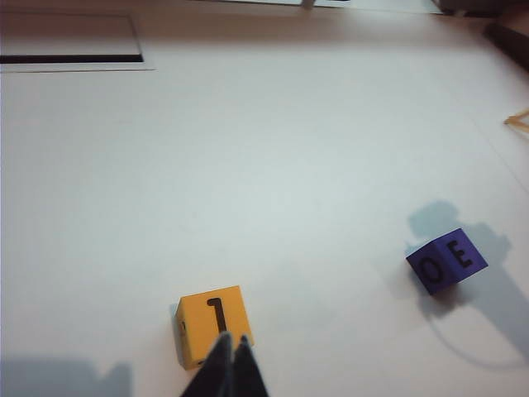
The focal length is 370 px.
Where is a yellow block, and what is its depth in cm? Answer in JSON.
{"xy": [207, 318], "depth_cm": 30.8}
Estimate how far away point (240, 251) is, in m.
0.41
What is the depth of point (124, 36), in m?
0.53
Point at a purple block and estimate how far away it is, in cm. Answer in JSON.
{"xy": [446, 260], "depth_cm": 41.5}
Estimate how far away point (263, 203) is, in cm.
44.7
